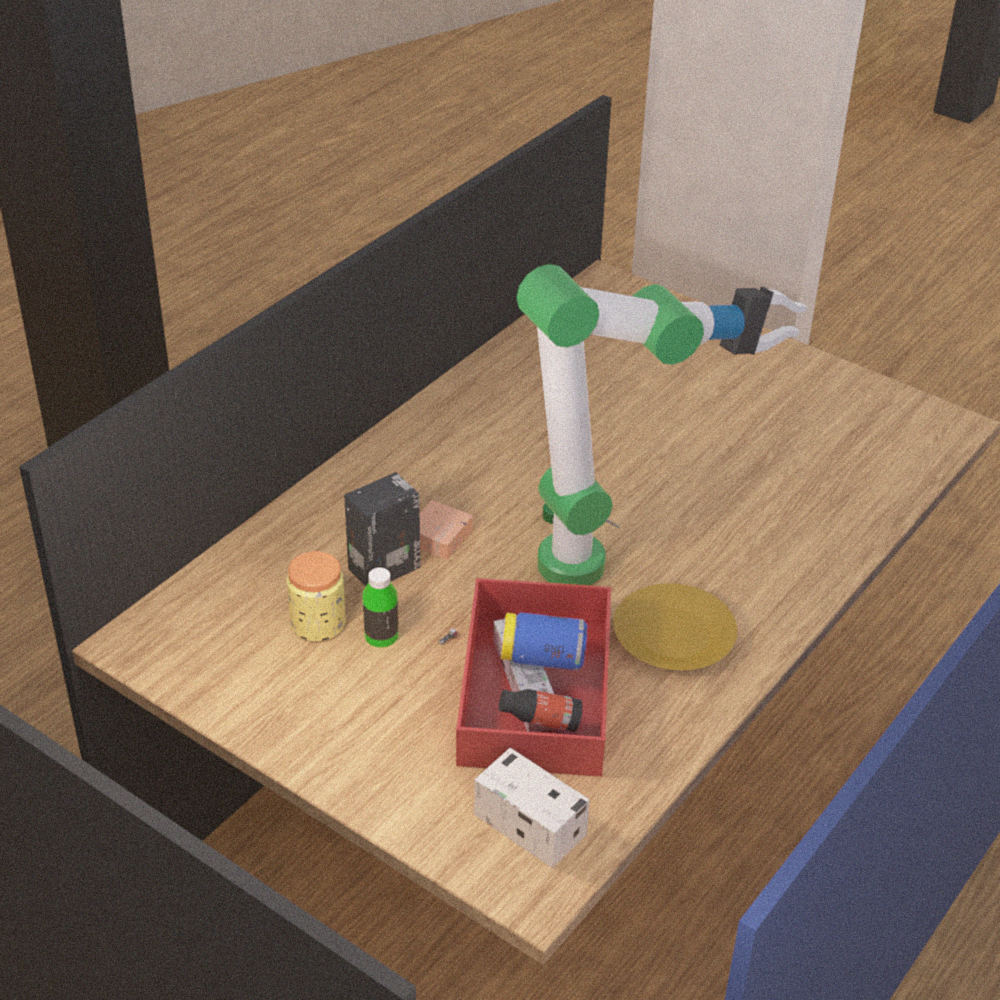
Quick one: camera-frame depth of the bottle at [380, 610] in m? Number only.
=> 2.42
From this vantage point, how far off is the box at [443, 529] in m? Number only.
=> 2.62
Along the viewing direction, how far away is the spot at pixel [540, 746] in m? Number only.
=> 2.26
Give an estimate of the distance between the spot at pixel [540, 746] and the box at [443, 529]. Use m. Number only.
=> 0.49
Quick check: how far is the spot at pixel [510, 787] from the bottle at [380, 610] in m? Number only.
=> 0.37
